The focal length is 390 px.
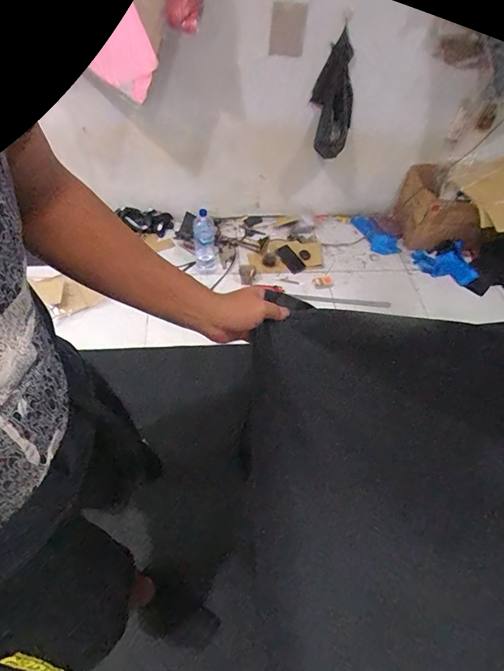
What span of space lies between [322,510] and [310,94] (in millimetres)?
1452

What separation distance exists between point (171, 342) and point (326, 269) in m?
0.758

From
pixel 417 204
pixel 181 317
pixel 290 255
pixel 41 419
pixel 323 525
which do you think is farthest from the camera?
pixel 290 255

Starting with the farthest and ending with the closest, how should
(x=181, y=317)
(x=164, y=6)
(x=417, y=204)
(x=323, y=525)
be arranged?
(x=417, y=204) → (x=164, y=6) → (x=323, y=525) → (x=181, y=317)

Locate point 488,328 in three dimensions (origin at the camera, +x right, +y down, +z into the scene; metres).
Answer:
(0.890, -0.026, 1.452)

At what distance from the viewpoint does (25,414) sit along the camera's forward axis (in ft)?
1.021

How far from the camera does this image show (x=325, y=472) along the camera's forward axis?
2.989 feet

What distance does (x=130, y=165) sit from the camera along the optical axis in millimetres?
1780

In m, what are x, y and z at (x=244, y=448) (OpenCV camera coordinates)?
(-0.021, 0.302, 1.031)

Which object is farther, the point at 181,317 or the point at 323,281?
the point at 323,281

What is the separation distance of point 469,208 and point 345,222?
54.8 centimetres

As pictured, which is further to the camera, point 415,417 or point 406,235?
point 406,235

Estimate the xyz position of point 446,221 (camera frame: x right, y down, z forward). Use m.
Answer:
(0.824, -0.483, 1.641)

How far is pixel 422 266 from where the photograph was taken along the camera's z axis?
6.095 feet

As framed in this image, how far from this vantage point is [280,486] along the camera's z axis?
0.976m

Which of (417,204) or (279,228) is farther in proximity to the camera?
(279,228)

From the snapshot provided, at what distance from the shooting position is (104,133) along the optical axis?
173.6 centimetres

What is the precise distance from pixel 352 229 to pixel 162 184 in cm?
92.4

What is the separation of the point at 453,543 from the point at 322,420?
390mm

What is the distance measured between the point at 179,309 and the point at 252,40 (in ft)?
4.062

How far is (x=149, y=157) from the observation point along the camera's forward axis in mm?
1713

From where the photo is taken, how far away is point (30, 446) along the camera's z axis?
12.87 inches

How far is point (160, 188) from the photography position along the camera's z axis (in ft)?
5.810
